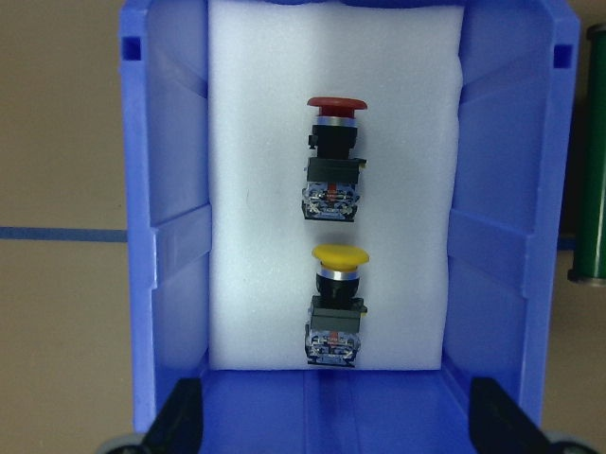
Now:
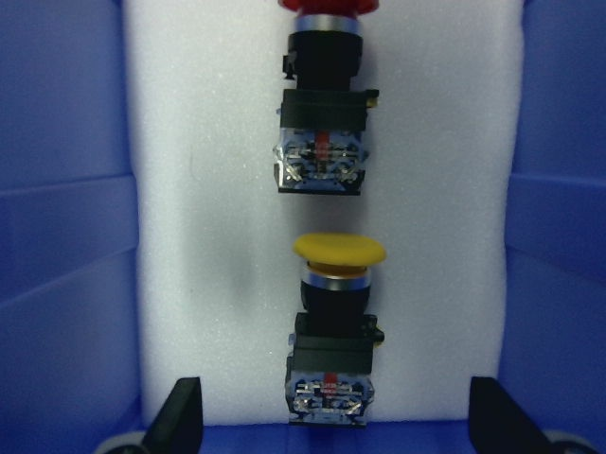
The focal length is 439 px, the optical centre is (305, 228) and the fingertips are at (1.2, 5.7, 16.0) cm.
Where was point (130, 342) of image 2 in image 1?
[205, 312]
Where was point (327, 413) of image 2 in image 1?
[331, 357]
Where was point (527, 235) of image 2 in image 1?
[460, 250]
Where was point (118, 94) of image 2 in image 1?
[205, 153]
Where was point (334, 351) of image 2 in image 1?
[336, 318]
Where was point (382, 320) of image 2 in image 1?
[367, 301]
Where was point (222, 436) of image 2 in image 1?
[262, 377]
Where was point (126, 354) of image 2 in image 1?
[201, 321]
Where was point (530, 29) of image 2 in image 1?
[463, 119]
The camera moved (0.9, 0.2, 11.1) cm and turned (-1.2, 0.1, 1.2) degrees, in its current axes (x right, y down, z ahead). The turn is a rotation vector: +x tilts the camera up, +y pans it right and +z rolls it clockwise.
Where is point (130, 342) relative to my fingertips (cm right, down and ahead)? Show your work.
Match in image 1: (205, 312)
Lens distortion: small
Without the rotation = (205, 312) rotated by (1.2, -0.1, -1.2) degrees = (206, 305)
Disparity in x = 206 − 130 = 76 px
Pixels from centre = 206 − 305 = -99 px
Depth = (focal length × move right − pixels from centre × move ahead) ÷ disparity = (439 × 0.9 − (-99) × 11.1) ÷ 76 = (395.1 − (-1098.9)) ÷ 76 = 1494 ÷ 76 = 19.7 cm
Right of the camera = (x − centre x) × depth ÷ focal length = (130 − 305) × 19.7 ÷ 439 = -7.9 cm
Down from the camera = (y − centre y) × depth ÷ focal length = (342 − 228) × 19.7 ÷ 439 = 5.1 cm
Offset = (right, down, depth) − fingertips = (-7.9, 5.1, 19.7) − (1.2, 5.7, 16.0) = (-9.1, -0.6, 3.7) cm
Between the fingers? no
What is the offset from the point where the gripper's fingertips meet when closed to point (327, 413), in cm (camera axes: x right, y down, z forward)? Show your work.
Match in image 1: (331, 357)
Lens distortion: small
Without the rotation = (331, 357) rotated by (1.2, -0.1, -1.2) degrees = (333, 346)
Disparity in y = 346 − 413 = -67 px
Pixels from centre = 346 − 228 = 118 px
Depth = (focal length × move down − pixels from centre × move ahead) ÷ disparity = (439 × 0.2 − 118 × 11.1) ÷ (-67) = (87.8 − 1309.8) ÷ (-67) = -1222 ÷ (-67) = 18.2 cm
Right of the camera = (x − centre x) × depth ÷ focal length = (327 − 305) × 18.2 ÷ 439 = 0.9 cm
Down from the camera = (y − centre y) × depth ÷ focal length = (413 − 228) × 18.2 ÷ 439 = 7.7 cm
Offset = (right, down, depth) − fingertips = (0.9, 7.7, 18.2) − (1.2, 5.7, 16.0) = (-0.3, 2.0, 2.2) cm
Between the fingers? no
